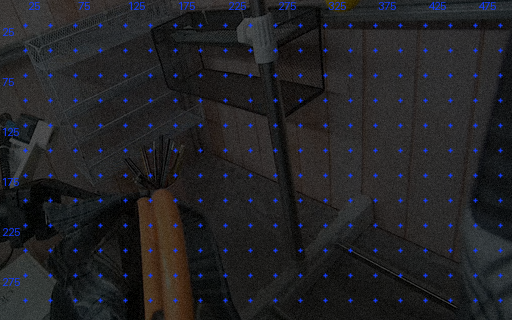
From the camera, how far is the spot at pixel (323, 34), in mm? about 614 millimetres
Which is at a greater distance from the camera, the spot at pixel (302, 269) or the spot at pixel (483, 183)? the spot at pixel (302, 269)
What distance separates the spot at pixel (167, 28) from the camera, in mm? about 692 millimetres
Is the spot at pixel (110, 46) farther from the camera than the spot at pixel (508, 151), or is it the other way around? the spot at pixel (110, 46)
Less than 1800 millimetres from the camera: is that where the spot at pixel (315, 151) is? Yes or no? yes
